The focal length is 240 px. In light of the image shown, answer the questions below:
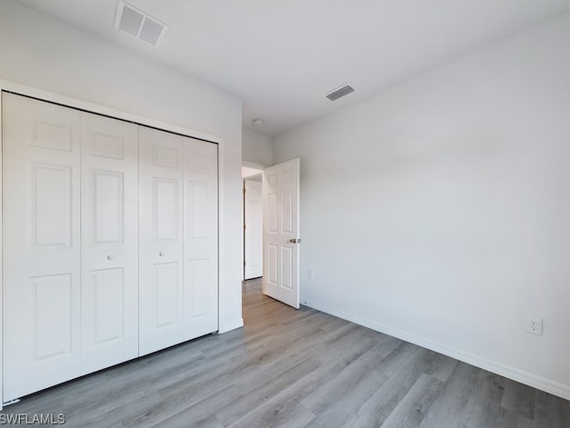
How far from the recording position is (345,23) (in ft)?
5.77

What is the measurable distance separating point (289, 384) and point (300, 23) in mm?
2630

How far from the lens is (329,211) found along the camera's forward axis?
3207 millimetres

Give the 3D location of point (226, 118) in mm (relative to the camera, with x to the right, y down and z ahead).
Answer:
(-634, -1046, 2671)

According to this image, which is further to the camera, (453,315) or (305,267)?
(305,267)

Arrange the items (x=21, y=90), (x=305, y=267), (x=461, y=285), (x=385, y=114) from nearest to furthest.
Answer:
(x=21, y=90) < (x=461, y=285) < (x=385, y=114) < (x=305, y=267)

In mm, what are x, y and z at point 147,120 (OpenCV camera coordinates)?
(-1189, -813, 2123)

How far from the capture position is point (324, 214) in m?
3.28

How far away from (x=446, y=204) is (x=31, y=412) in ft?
11.0

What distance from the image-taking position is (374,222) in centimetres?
272

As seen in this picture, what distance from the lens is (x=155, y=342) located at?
2174mm

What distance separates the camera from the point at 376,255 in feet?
8.85

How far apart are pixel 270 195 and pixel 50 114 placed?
252 centimetres

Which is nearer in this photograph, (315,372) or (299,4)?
(299,4)

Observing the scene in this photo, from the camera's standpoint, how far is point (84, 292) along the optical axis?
1816 millimetres

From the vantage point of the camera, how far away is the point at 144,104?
214cm

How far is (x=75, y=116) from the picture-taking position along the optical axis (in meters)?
1.79

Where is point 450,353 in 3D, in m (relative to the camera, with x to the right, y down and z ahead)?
(1.46, 1.23, 2.15)

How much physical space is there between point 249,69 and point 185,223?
158 cm

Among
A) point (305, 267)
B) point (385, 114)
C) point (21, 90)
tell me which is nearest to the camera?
point (21, 90)

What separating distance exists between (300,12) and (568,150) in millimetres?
2048

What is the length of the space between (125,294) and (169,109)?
1.67m

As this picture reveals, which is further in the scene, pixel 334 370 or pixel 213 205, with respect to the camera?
pixel 213 205
